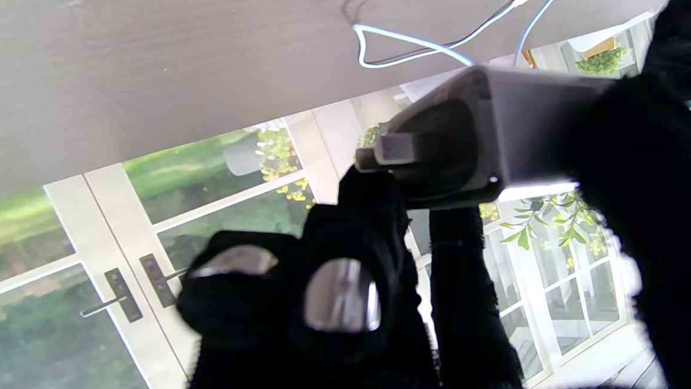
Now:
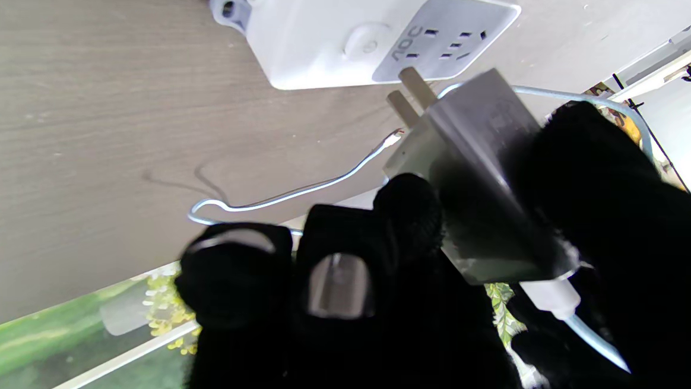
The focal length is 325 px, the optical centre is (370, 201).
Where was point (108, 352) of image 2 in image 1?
[232, 188]
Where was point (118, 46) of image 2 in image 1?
out of view
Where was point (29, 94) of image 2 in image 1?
out of view
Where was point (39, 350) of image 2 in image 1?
[182, 178]
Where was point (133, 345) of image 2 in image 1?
[250, 185]
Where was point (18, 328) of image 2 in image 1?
[165, 158]
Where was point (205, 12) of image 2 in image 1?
out of view
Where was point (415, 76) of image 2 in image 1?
out of view
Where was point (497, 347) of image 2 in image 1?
on the gripper
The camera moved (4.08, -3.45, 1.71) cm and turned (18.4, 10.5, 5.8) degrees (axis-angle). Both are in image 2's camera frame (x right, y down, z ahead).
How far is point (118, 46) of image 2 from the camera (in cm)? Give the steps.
In image 1: out of view, so can't triangulate
Estimated depth ≈ 10.1 cm
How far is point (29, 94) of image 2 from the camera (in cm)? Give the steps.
In image 1: out of view, so can't triangulate
Estimated depth ≈ 10.2 cm
